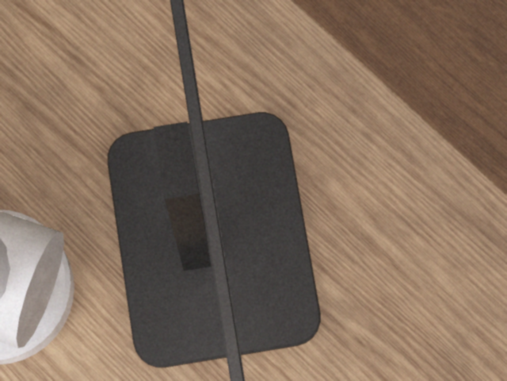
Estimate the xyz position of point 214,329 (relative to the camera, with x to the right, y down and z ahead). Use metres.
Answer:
(-0.035, 0.123, 1.286)

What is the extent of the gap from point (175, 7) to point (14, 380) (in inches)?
20.44

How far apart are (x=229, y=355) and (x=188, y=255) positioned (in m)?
0.415

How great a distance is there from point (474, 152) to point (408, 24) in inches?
8.34

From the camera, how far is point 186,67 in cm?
87.2

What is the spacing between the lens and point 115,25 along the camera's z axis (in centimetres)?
136.8

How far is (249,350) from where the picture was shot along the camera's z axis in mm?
1281

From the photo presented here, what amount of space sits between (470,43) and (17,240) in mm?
1072

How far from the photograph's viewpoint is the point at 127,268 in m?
1.300

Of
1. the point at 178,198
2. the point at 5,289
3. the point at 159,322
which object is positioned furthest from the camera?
the point at 159,322

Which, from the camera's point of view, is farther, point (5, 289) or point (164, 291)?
point (164, 291)

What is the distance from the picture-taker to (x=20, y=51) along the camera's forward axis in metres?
1.362

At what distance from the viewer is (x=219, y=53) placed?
1360mm

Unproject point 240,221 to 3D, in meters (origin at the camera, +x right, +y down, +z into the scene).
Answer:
(-0.012, 0.028, 1.310)

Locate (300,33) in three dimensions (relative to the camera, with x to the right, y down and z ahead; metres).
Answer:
(0.045, -0.148, 1.365)

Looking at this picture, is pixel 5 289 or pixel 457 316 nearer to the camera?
pixel 5 289

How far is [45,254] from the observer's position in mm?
1174

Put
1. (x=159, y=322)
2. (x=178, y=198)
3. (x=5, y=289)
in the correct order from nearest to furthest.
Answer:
1. (x=178, y=198)
2. (x=5, y=289)
3. (x=159, y=322)

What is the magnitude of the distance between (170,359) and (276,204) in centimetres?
17.1

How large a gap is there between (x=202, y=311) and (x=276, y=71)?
24.0cm

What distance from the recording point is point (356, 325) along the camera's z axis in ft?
4.252

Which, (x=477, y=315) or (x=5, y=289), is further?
(x=477, y=315)

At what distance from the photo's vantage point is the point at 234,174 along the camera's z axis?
52.00 inches
